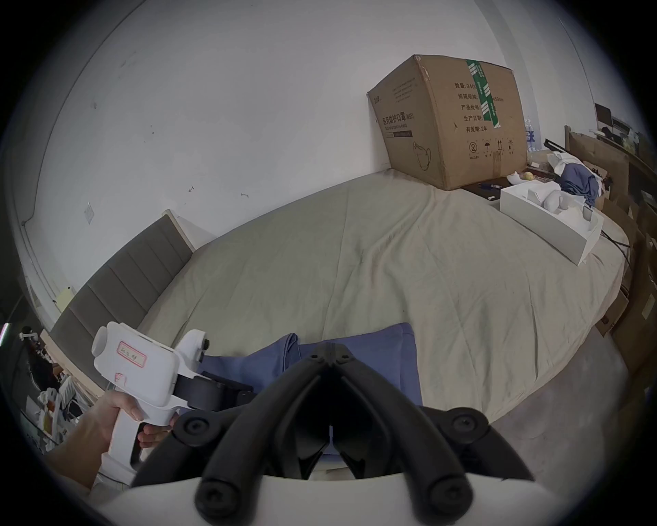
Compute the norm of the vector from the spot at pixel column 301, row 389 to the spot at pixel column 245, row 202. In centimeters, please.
127.9cm

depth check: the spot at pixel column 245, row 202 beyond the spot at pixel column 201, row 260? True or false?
true

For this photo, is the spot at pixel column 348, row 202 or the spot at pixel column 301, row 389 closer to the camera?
the spot at pixel column 301, row 389

